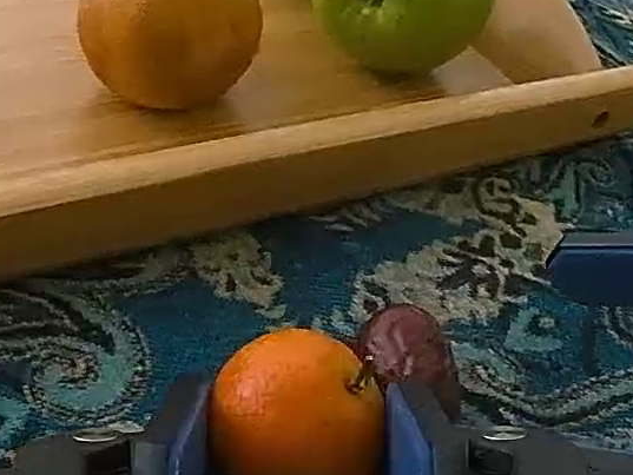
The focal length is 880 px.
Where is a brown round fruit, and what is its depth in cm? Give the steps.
Position in the image: (169, 38)
Opposite edges: (77, 24), (263, 24)
Size in pixels = 263 - 77 = 186 px
Physical size ~ 5.1 cm
Distance from the camera = focal length * physical size / size in pixels = 880 * 5.1 / 186 = 24.1 cm
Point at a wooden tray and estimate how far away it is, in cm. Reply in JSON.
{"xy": [27, 195], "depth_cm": 18.3}
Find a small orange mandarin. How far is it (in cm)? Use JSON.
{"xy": [296, 433], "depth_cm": 14.0}
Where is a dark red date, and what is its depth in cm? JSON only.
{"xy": [408, 350], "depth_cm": 17.1}
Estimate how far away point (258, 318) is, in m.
0.20
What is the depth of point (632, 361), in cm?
20.5
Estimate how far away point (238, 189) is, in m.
0.21
